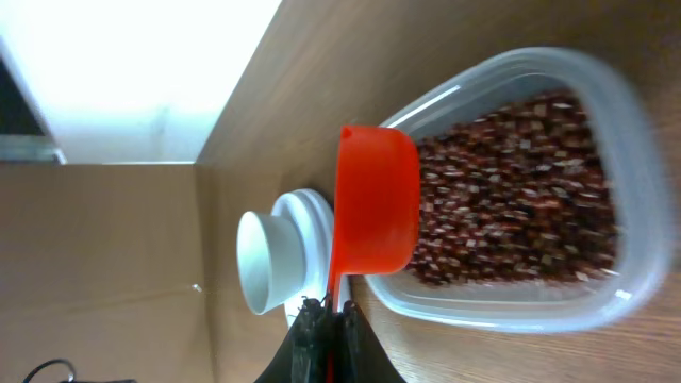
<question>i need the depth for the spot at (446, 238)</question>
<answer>8.0 inches</answer>
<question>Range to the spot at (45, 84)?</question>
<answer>25.3 inches</answer>
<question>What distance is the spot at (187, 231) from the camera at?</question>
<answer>44.7 inches</answer>
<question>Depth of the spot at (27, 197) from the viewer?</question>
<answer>37.7 inches</answer>
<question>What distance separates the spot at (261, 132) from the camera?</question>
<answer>24.0 inches</answer>
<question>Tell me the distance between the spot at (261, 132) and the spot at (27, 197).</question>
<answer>32.4 inches</answer>
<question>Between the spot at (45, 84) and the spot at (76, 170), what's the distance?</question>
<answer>18.6 inches</answer>
